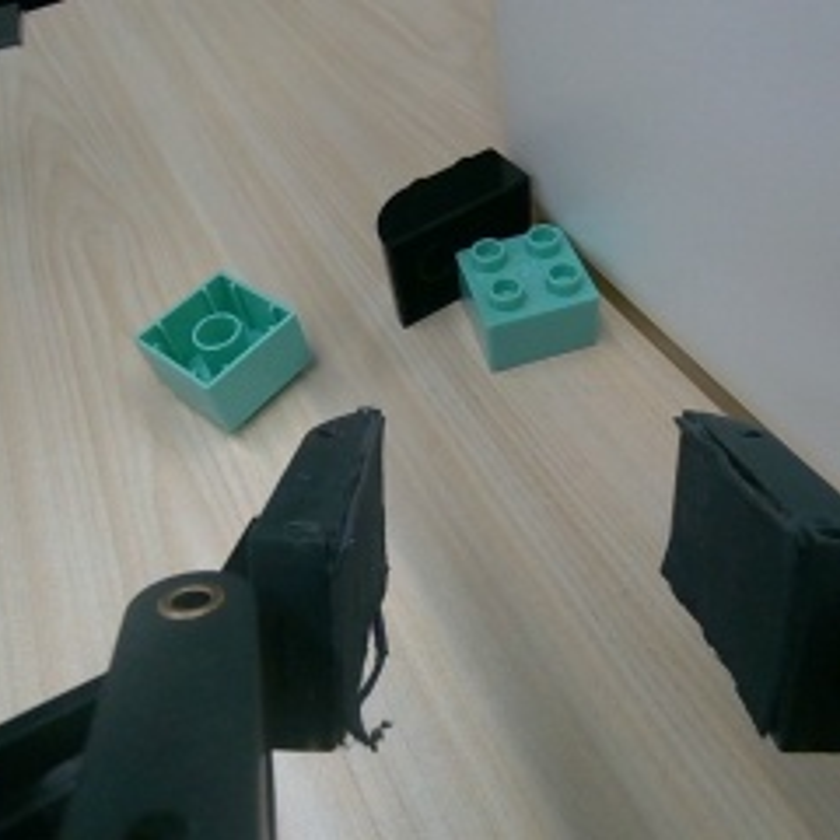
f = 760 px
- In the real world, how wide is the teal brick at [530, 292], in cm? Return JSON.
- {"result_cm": 3.2}
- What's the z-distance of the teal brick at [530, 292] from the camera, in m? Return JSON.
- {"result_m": 0.204}
